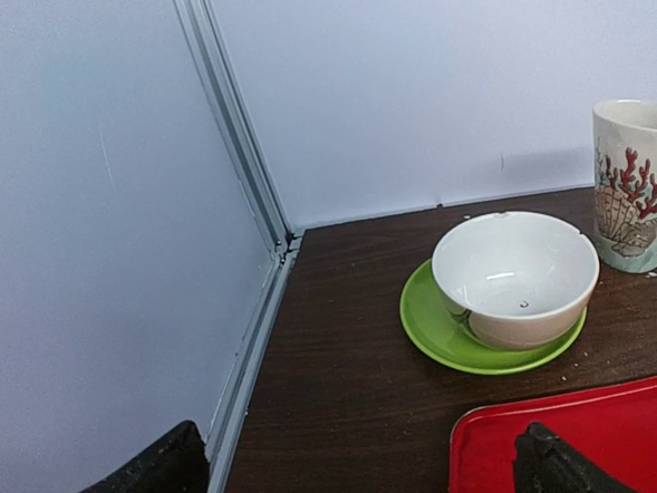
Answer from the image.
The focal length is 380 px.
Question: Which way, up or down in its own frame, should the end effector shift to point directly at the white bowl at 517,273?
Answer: down

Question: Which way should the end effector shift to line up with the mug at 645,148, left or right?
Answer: right

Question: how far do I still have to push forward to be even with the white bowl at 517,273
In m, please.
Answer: 0.19 m

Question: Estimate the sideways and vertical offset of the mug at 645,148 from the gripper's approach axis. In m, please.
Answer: right 0.21 m, up 0.07 m

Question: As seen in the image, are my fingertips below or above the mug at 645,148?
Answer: below

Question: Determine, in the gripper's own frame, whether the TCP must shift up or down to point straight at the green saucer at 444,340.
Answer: down

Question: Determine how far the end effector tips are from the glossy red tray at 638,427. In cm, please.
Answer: 20 cm

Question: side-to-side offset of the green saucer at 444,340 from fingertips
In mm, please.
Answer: right 63 mm

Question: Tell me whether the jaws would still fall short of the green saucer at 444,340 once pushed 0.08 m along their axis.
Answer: yes

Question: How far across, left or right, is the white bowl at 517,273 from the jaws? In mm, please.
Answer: right 128 mm

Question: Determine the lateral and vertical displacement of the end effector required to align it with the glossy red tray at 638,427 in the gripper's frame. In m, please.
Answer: right 0.18 m, down 0.09 m

